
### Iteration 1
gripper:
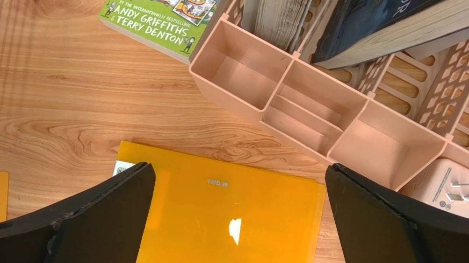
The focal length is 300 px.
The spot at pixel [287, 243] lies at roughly 34 centimeters from the camera.
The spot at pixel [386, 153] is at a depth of 33 centimeters.
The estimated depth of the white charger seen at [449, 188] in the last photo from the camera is 29 centimeters.

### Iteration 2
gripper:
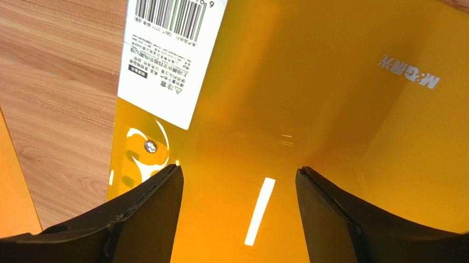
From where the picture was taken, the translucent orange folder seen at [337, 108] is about 14 centimeters away.
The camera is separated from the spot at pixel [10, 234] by 32 centimeters.
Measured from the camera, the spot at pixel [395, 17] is 11 centimeters away.

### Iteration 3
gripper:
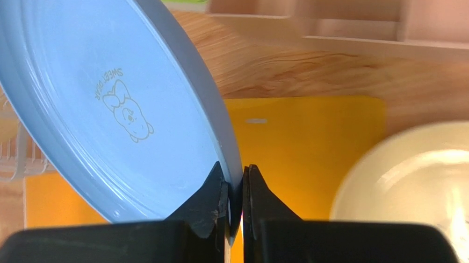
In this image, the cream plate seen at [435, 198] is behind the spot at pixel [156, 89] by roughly 10 centimeters.
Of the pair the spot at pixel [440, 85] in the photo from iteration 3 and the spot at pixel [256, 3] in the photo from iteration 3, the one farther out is the spot at pixel [256, 3] in the photo from iteration 3.
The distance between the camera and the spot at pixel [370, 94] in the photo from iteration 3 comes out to 28 centimeters.

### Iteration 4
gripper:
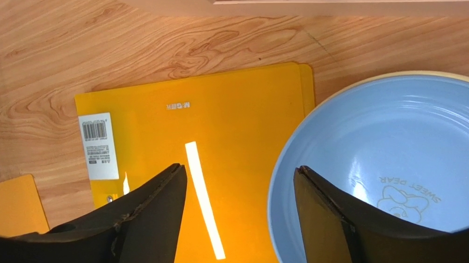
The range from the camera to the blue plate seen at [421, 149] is 22 centimeters.
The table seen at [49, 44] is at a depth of 35 centimeters.
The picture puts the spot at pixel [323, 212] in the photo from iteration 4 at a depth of 9 centimeters.
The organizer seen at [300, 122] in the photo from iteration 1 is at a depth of 35 centimeters.

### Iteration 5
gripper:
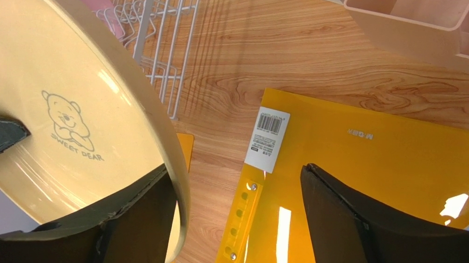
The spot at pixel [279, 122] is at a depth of 34 centimeters.
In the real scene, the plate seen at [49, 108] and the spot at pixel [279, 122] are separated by 23 centimeters, point to point.
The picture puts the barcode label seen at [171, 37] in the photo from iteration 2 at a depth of 13 centimeters.
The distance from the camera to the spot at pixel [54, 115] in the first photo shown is 38 centimeters.
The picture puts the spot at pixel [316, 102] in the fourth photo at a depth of 26 centimeters.
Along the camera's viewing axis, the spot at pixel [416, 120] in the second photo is 13 centimeters out.
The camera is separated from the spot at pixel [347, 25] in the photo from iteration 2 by 12 centimeters.
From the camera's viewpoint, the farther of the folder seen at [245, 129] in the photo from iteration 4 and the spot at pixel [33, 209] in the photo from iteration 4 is the spot at pixel [33, 209] in the photo from iteration 4.
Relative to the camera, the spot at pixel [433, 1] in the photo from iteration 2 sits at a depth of 11 centimeters.
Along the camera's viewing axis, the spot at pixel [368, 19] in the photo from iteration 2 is 12 centimeters out.
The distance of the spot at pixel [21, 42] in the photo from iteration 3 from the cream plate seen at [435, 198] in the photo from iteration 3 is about 32 centimeters.
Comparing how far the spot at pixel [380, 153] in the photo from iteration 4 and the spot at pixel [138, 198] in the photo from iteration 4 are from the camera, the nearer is the spot at pixel [138, 198] in the photo from iteration 4.
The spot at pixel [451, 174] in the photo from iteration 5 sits 25 centimeters from the camera.
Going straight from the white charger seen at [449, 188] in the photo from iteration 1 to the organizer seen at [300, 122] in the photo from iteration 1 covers 16 centimeters.
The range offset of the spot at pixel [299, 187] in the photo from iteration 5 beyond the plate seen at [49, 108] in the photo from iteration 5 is 15 centimeters.
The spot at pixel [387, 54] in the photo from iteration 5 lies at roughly 30 centimeters from the camera.
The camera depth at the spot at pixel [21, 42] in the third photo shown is 18 centimeters.
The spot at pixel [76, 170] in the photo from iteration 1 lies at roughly 37 centimeters from the camera.
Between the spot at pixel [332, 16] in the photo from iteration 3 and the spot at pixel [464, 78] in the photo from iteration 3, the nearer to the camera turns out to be the spot at pixel [464, 78] in the photo from iteration 3.
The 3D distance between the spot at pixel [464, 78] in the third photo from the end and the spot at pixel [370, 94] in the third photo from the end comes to 7 centimeters.
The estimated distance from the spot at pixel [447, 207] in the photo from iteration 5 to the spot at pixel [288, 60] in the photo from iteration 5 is 22 centimeters.
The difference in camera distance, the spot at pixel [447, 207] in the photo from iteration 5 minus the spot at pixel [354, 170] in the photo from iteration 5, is -5 centimeters.
